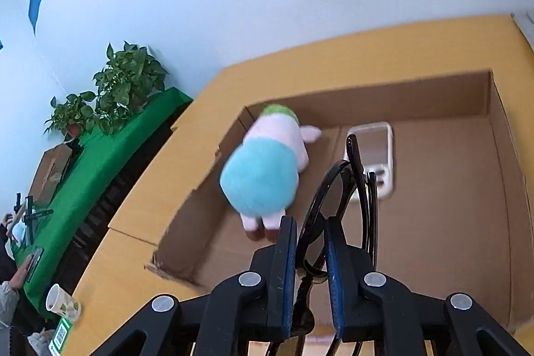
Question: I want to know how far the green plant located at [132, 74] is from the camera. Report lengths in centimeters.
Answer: 104 cm.

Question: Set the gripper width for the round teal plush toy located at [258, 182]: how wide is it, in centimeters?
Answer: 10 cm.

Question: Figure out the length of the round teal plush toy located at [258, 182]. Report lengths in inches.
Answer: 7 in.

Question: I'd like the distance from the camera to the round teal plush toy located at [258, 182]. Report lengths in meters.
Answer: 0.34 m.

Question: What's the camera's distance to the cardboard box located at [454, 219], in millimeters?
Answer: 297 mm.

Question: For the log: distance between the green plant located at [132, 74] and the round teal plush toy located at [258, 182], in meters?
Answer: 1.06 m.

